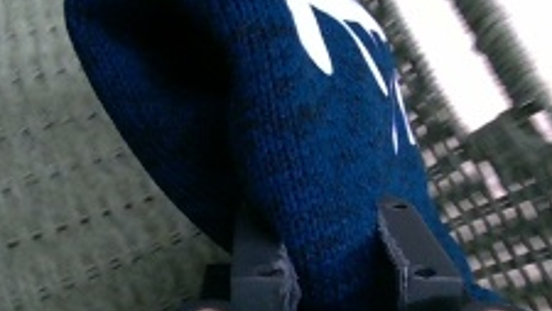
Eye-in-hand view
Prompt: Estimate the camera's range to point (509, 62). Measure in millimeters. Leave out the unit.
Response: 208

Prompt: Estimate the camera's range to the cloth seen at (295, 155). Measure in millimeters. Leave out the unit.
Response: 90

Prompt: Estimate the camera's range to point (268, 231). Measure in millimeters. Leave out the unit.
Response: 92

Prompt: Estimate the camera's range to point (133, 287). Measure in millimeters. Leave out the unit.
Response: 231

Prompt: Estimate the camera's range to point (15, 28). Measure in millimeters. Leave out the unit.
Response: 265

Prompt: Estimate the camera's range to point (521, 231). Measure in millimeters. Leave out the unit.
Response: 227

